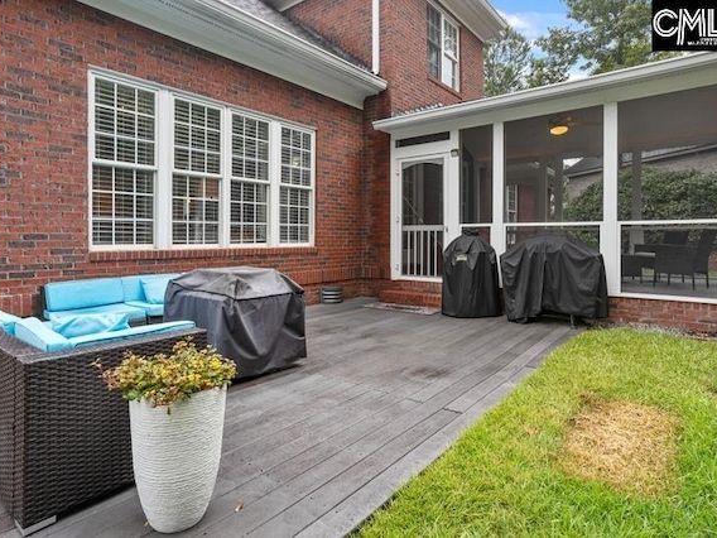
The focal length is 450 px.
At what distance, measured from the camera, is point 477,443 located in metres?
2.53

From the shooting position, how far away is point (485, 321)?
252 inches

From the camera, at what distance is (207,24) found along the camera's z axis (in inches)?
221

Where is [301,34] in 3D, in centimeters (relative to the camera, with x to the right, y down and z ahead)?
(-114, -461, 874)

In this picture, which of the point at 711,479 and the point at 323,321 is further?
the point at 323,321

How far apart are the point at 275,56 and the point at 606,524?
6658 millimetres

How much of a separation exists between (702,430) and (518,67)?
25.3 meters

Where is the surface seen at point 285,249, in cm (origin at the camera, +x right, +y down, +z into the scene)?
(-116, -31, 707)

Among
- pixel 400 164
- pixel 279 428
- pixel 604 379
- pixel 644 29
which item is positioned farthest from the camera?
pixel 644 29

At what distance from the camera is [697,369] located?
155 inches

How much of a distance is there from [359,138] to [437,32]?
3513 mm

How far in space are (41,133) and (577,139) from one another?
9.04 meters

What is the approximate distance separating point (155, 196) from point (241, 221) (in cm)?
134

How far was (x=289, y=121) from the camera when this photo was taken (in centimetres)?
709

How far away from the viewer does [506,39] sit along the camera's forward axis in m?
24.1

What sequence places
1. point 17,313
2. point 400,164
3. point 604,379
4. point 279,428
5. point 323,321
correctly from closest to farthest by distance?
point 279,428 → point 604,379 → point 17,313 → point 323,321 → point 400,164

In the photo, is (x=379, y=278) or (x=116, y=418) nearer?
(x=116, y=418)

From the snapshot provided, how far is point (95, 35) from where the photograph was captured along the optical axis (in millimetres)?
4824

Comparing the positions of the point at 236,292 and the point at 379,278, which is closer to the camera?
the point at 236,292

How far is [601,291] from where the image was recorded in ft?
19.2

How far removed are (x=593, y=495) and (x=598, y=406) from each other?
1.28m

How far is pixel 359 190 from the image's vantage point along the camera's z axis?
861 cm

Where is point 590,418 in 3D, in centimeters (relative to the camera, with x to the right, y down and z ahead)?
(149, 97, 293)
